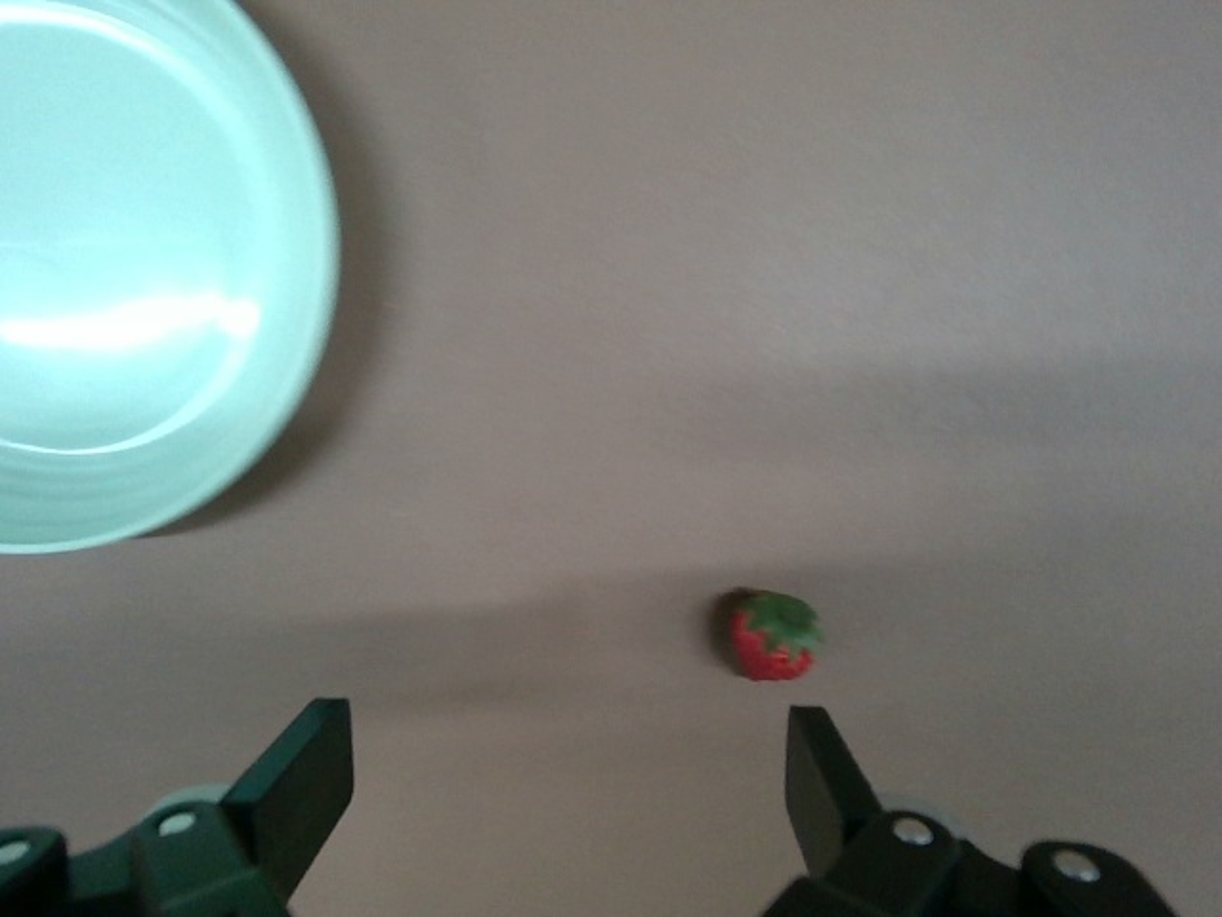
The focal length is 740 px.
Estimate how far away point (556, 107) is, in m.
0.255
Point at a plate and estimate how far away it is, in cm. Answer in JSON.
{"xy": [115, 287], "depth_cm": 24.8}
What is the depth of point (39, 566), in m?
0.261
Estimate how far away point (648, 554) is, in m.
0.276
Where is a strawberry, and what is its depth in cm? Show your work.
Location: (770, 635)
Edges: (730, 636), (821, 636)
Size in pixels = 821 - 730 = 91 px
Real size ≈ 3.2 cm
Depth = focal length · real size / size in pixels = 740 · 3.2 / 91 = 26.0 cm
